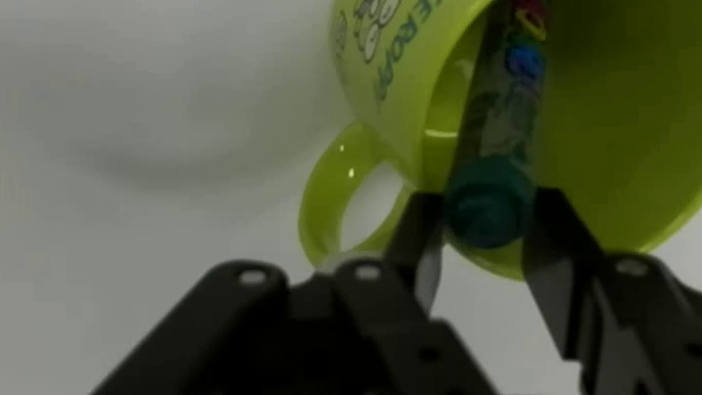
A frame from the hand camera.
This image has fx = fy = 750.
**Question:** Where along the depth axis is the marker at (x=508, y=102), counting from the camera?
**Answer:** Approximately 17.1 cm

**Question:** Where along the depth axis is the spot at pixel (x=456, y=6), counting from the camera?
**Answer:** Approximately 16.0 cm

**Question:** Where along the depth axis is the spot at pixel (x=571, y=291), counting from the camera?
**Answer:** Approximately 13.0 cm

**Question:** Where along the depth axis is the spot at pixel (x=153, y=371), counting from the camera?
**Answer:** Approximately 10.3 cm

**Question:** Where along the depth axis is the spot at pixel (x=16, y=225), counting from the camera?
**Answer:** Approximately 25.1 cm

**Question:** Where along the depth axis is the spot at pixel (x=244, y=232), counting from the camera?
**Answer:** Approximately 27.2 cm

